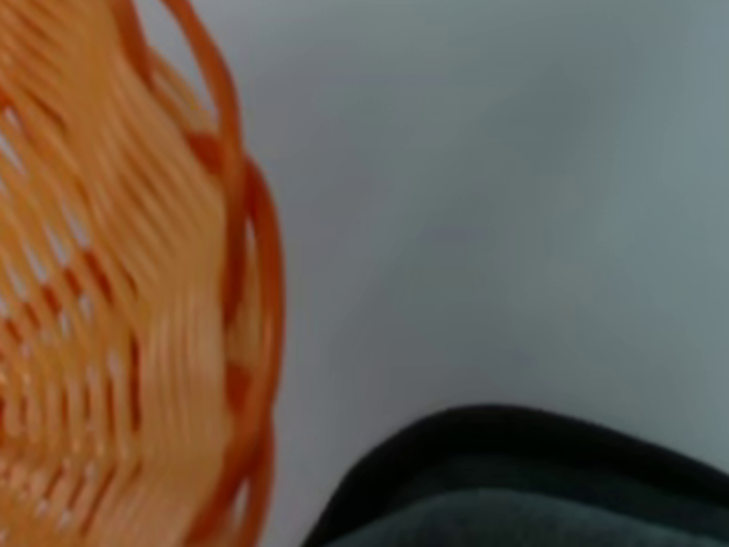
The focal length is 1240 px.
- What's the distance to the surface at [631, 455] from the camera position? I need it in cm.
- 24.3cm.
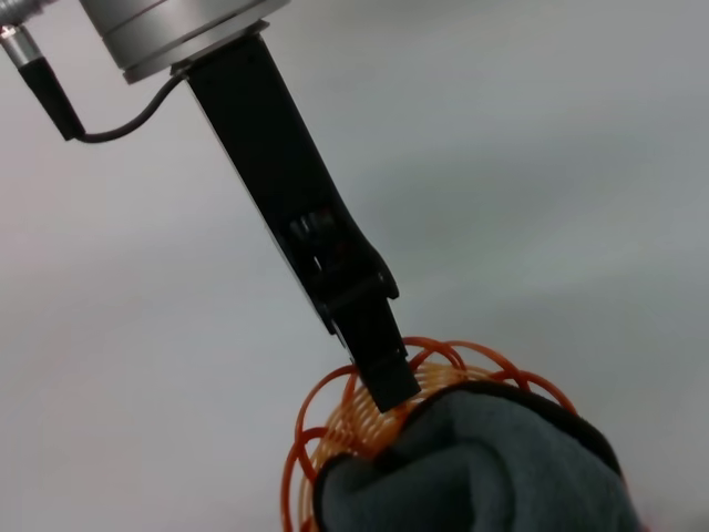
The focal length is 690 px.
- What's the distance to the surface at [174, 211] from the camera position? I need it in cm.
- 40.0cm.
